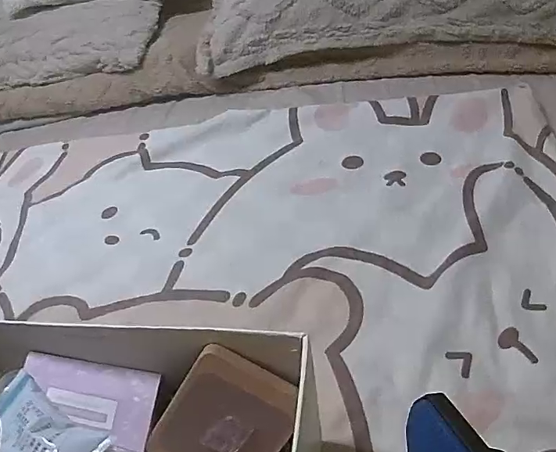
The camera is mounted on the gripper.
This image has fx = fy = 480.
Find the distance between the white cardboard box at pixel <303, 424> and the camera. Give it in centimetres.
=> 20.4 cm
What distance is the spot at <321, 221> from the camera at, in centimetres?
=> 45.6 cm
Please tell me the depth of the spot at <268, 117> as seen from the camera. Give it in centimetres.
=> 59.8 cm
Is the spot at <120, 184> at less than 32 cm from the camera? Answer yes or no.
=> No
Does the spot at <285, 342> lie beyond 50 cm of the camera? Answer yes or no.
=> No
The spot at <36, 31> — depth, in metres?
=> 0.775 m
